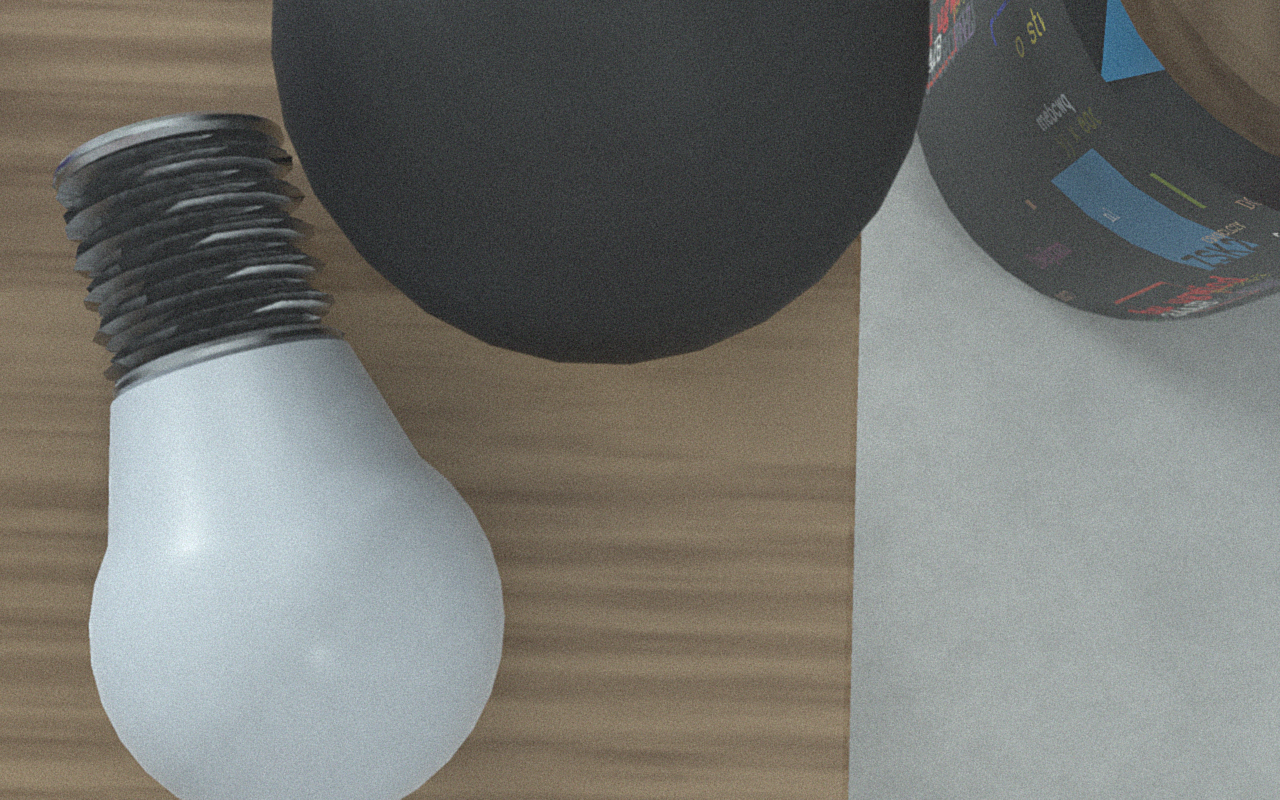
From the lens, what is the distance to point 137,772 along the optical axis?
0.581 feet

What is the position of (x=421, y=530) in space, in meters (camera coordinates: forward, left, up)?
(0.146, 0.022, -0.013)

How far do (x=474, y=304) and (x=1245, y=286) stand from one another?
13.6 cm

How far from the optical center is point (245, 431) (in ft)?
0.474

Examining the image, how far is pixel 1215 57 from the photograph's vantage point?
16.3 cm

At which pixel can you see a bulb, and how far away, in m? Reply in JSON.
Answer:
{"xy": [261, 493], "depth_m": 0.142}

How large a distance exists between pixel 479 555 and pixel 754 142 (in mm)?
54

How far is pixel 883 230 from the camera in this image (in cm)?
26.6

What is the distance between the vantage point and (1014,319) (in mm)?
265

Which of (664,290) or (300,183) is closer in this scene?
(664,290)

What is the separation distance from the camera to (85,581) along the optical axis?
0.587 feet

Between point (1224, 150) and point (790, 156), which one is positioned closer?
point (790, 156)

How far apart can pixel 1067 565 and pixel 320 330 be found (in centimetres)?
15.8

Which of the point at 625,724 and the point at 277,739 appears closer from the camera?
the point at 277,739

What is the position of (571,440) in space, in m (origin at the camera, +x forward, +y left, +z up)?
(0.181, 0.008, -0.005)

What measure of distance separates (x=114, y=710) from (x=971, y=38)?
15.2 cm

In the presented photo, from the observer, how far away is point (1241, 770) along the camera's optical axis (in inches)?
10.20

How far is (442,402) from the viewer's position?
0.181m
